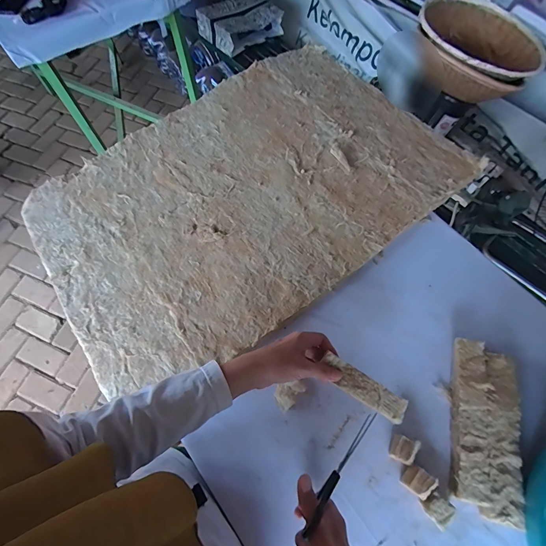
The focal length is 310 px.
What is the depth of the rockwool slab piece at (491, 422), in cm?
45.8
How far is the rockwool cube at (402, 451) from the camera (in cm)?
44.7
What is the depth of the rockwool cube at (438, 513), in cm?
42.1
